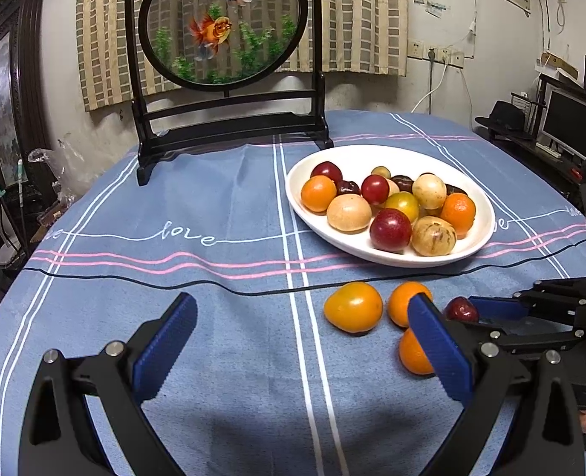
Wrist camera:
Give the 3D distance separating the round goldfish screen at [225, 34] and the plum at [461, 309]. [m]
About 0.501 meters.
Checking: how far is the point at [329, 384] from the point at [235, 205]? [m]
About 0.230 meters.
Which is farther from the spot the photo was taken from, the plum at [461, 309] or the round goldfish screen at [225, 34]?
The round goldfish screen.
Range to the point at [354, 186]? [m]
About 0.285 meters.
What's the camera's distance to the point at [230, 150]? [m]
About 0.468 meters.
